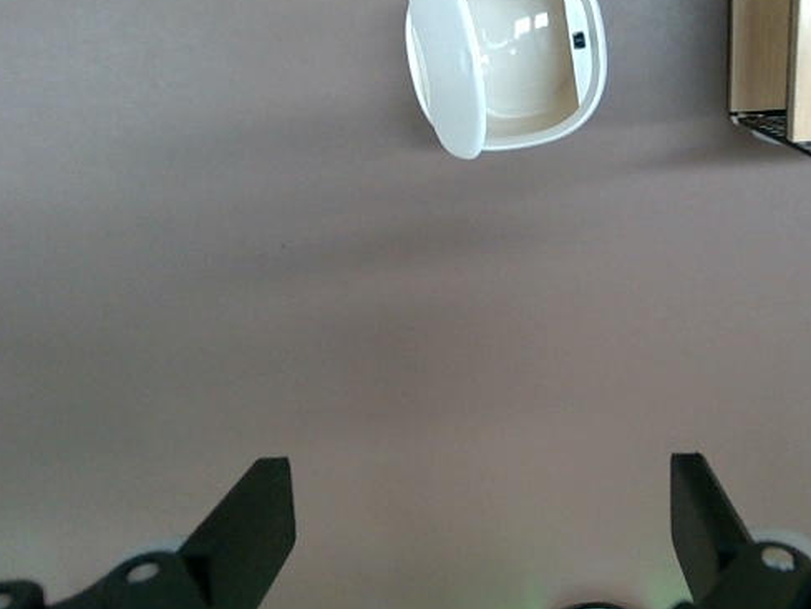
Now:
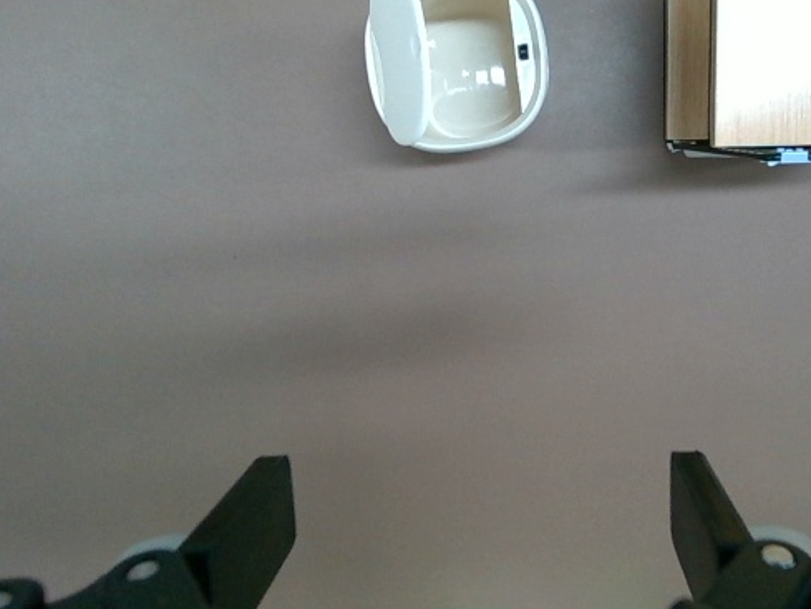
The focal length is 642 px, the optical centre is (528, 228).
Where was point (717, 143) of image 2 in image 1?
[795, 137]
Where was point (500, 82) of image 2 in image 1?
[549, 59]
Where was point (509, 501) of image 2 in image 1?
[569, 473]
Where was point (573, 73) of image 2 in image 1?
[627, 42]
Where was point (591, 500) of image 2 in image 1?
[649, 471]
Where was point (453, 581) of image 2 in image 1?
[516, 544]
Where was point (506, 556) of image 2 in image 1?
[567, 522]
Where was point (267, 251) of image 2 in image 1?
[316, 239]
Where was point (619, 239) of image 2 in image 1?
[678, 217]
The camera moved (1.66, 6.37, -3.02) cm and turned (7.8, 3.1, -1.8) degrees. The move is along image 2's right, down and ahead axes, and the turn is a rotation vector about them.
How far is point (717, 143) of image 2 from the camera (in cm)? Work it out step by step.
Same point in image 1: (795, 137)
Lens distortion: small
Without the rotation = (795, 137) rotated by (-7.8, -3.1, 1.8) degrees = (754, 234)
Parallax in y = 234 - 143 = 91 px
Pixels from centre = 234 - 228 = 6 px
Depth = (focal length · move down - pixels from centre · move ahead) / parallax = (642 · 6.37 - 6 · (-3.02)) / 91 = (4089.54 - (-18.12)) / 91 = 4107.66 / 91 = 45.1 cm
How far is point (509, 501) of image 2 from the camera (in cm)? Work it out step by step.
Same point in image 1: (569, 473)
Lens distortion: small
Without the rotation = (569, 473) rotated by (-7.8, -3.1, 1.8) degrees = (526, 579)
Parallax in y = 579 - 501 = 78 px
Pixels from centre = 579 - 228 = 351 px
Depth = (focal length · move down - pixels from centre · move ahead) / parallax = (642 · 6.37 - 351 · (-3.02)) / 78 = (4089.54 - (-1060.02)) / 78 = 5149.56 / 78 = 66.0 cm
